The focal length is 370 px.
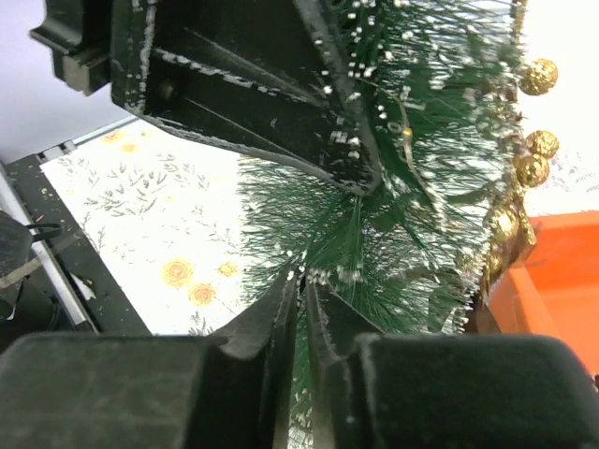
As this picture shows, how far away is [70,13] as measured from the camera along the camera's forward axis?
0.088 meters

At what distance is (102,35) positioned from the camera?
0.314 ft

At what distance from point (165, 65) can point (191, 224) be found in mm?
356

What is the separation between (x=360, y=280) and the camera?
0.138 m

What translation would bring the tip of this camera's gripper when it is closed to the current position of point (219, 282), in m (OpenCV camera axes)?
(-0.089, 0.039, 0.248)

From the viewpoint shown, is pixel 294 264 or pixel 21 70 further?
pixel 21 70

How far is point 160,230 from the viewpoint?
17.03 inches

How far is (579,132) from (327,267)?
641 mm

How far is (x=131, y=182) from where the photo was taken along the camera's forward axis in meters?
0.473

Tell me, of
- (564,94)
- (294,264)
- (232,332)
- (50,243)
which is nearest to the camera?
(232,332)

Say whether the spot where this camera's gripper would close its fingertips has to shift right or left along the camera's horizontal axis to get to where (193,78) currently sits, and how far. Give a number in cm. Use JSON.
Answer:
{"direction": "left", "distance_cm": 3.1}

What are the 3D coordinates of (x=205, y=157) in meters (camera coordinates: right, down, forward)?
(-0.135, -0.098, 0.506)

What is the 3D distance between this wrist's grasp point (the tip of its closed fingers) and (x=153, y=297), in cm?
28.5

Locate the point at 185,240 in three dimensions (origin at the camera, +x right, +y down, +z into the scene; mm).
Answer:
(-136, 14, 425)

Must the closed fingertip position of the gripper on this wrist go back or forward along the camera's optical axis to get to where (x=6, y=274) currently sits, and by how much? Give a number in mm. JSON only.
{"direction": "forward", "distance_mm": 110}

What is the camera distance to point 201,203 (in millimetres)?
458

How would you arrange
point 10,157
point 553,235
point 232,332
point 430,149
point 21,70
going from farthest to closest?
1. point 10,157
2. point 21,70
3. point 553,235
4. point 430,149
5. point 232,332

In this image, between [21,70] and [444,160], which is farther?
[21,70]

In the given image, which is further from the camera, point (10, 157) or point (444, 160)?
point (10, 157)

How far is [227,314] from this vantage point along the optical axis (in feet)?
1.232

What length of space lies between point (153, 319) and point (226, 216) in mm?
145

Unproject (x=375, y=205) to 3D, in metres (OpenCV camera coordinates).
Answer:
(0.026, -0.008, 0.131)

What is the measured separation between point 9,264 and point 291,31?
0.924 ft

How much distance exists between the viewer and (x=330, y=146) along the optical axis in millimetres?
113

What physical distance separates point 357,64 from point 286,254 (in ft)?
0.243

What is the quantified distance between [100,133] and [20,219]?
17.9 centimetres

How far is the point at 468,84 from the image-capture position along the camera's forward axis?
0.105m
